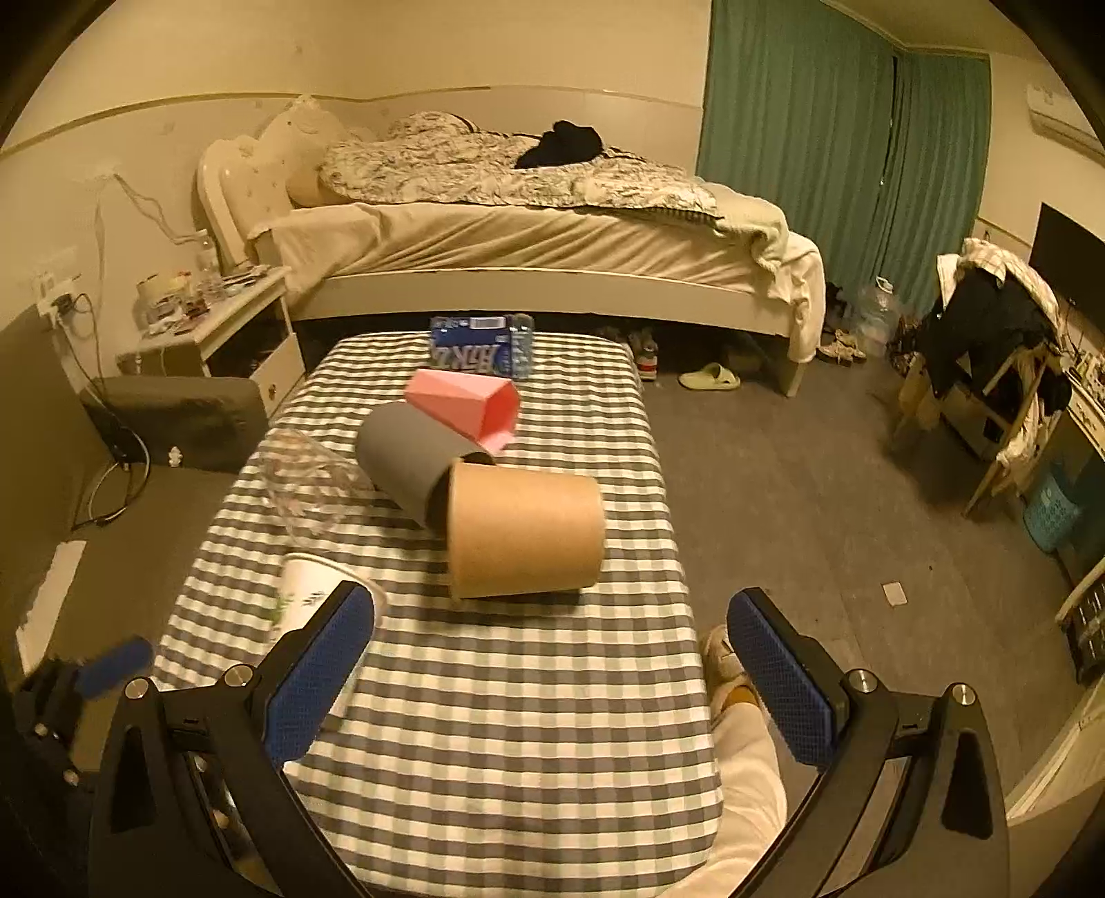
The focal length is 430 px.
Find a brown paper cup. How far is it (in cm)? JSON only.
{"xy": [523, 531], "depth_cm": 23.3}
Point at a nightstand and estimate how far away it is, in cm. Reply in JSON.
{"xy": [247, 338], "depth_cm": 114.2}
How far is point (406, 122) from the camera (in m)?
1.415
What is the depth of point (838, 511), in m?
1.068
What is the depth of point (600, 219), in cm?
110.4
